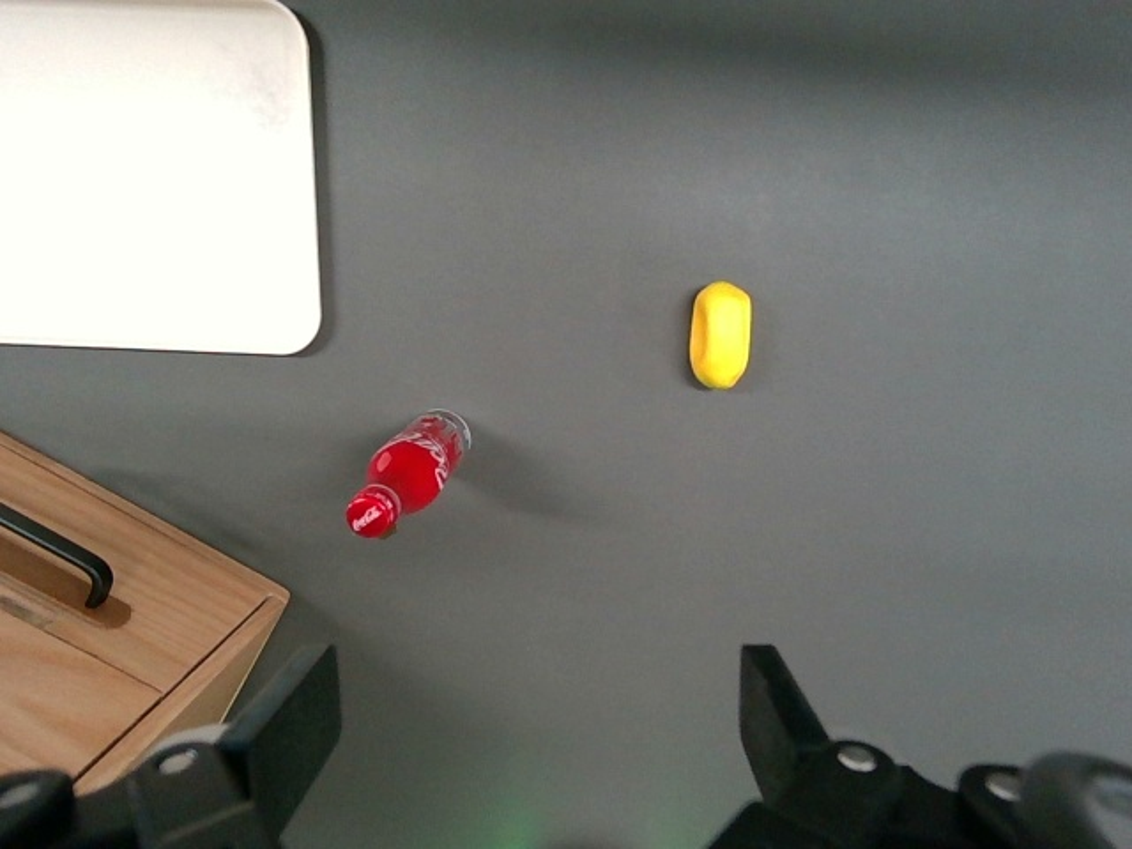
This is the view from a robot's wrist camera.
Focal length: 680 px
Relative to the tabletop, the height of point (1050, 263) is 0 millimeters.
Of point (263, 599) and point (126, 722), point (263, 599) is lower.
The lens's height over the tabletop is 564 millimeters.
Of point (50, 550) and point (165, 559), point (165, 559) is lower.
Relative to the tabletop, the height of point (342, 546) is 0 millimeters.
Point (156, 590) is 83 millimeters above the tabletop.
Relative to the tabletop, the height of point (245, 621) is 63 millimeters.
